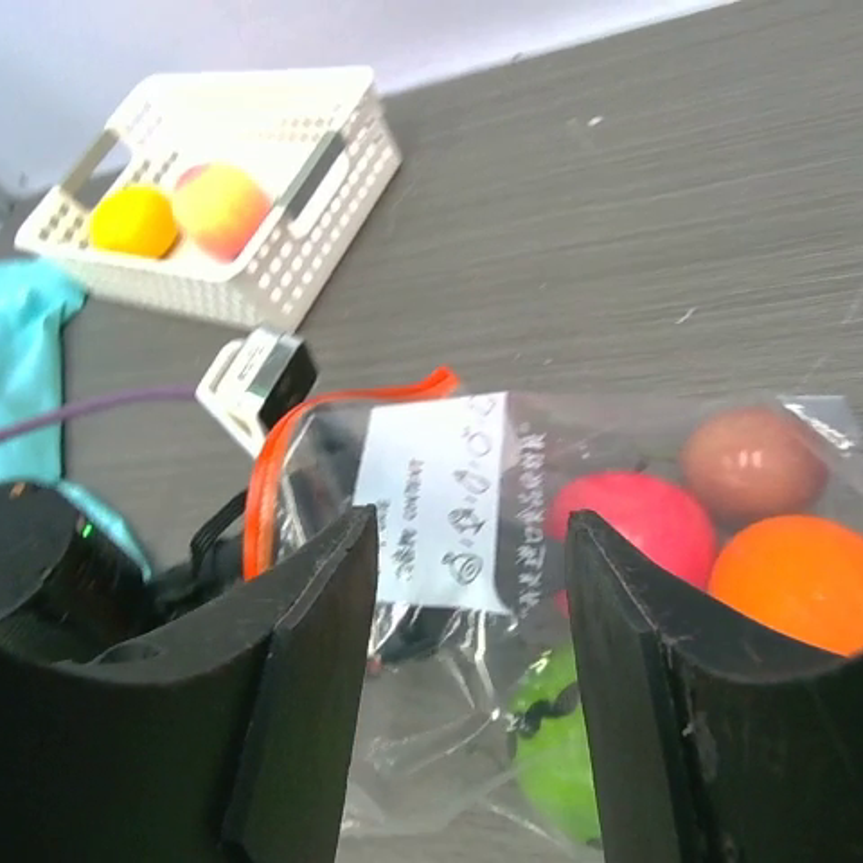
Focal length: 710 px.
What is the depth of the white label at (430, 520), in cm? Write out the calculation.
True span ~ 7.6 cm
Opposite edges: (430, 401), (430, 604)
Span in the image = 604 - 401 = 203 px
Distance = focal length * true span / span in the image = 710 * 7.6 / 203 = 26.6 cm
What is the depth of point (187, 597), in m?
0.277
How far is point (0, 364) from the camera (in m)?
0.595
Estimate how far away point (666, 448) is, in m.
0.393
